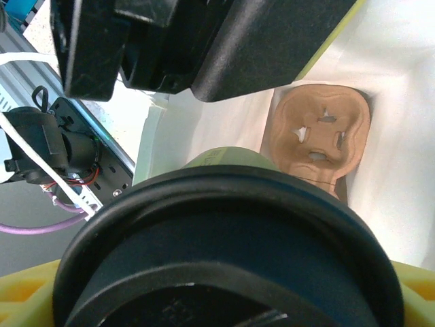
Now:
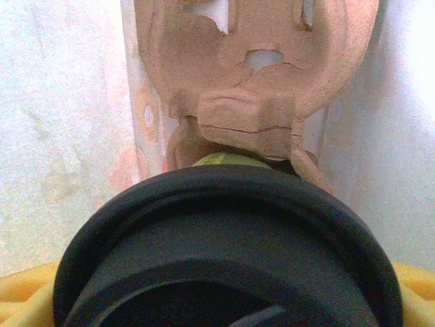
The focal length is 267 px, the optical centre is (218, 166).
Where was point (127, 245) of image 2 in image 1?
on the gripper
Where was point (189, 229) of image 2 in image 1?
on the gripper
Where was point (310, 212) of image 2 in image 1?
on the gripper
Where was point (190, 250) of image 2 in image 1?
on the gripper
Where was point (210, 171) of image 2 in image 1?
moved
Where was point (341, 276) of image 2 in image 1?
on the gripper
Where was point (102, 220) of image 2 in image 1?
on the gripper
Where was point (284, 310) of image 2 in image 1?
on the gripper
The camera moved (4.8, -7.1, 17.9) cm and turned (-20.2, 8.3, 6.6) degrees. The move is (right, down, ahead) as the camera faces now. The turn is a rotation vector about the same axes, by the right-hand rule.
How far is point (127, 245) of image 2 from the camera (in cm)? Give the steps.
In image 1: it moves with the camera, so can't triangulate
Depth ≈ 6.3 cm
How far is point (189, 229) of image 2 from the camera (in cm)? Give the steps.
In image 1: it moves with the camera, so can't triangulate
Depth ≈ 6.1 cm
